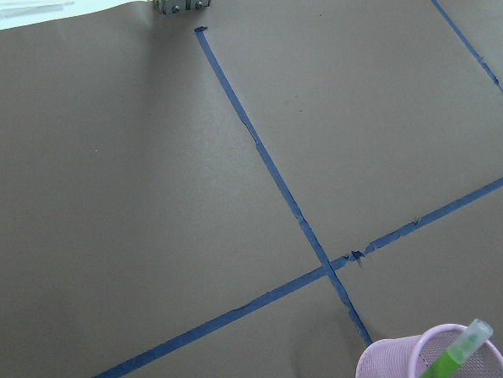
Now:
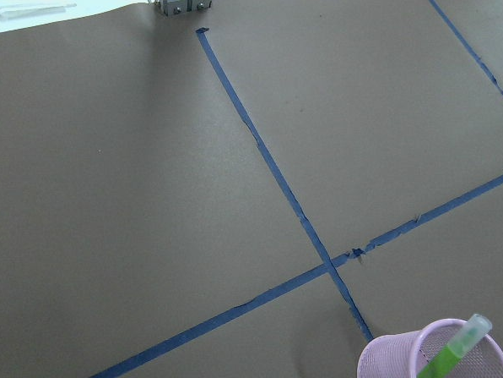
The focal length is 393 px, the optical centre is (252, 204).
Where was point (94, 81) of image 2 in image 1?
[90, 80]
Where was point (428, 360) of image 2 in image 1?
[427, 365]
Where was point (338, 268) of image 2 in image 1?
[336, 271]
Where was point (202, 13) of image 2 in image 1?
[200, 12]
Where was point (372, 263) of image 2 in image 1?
[372, 266]
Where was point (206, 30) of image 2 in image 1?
[204, 28]
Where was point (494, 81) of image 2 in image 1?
[496, 81]
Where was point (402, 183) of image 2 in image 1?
[403, 184]
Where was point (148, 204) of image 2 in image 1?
[144, 205]
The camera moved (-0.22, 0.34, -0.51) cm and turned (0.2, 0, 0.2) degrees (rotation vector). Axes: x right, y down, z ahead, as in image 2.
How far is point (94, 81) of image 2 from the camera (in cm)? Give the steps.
Match in image 1: (90, 80)
Lens distortion: small
Without the rotation = (90, 80) rotated by (-0.2, 0, -0.2) degrees = (90, 82)
Shift in x = 90 - 94 = -4 px, too small to triangulate
Depth by eye ≈ 44.8 cm
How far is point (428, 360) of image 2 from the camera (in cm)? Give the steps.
Match in image 1: (427, 365)
Lens distortion: small
Without the rotation = (427, 365) rotated by (-0.2, 0, -0.2) degrees = (428, 366)
Shift in y = 366 - 360 = 6 px, too small to triangulate
Depth by eye ≈ 33.8 cm
